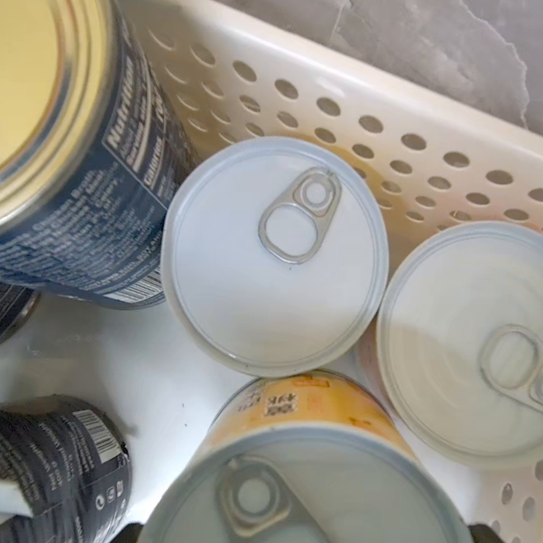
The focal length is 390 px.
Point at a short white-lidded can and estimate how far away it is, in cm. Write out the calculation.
Location: (274, 231)
Edge pixels: (162, 256), (388, 256)
Apparent size = 388 − 162 = 226 px
Actual size ≈ 7.5 cm
Distance from the camera = focal length × actual size / apparent size = 390 × 7.5 / 226 = 12.9 cm
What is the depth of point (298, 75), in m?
0.119
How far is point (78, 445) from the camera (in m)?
0.155
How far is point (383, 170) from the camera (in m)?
0.147
